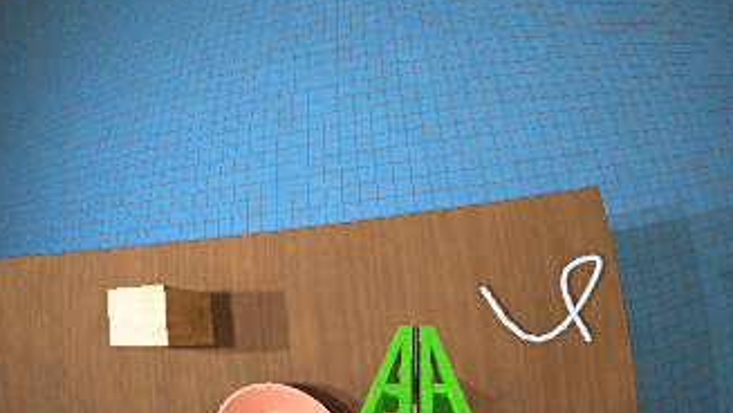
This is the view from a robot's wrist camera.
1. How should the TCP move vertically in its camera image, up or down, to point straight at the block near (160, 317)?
Down
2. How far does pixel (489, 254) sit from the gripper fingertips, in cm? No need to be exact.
25 cm
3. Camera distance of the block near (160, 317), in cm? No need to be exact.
28 cm
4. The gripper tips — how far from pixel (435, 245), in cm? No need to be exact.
24 cm
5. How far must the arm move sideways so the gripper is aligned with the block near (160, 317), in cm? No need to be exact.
Left 22 cm
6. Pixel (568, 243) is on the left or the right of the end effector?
Right
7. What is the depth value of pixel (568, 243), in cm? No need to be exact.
36 cm
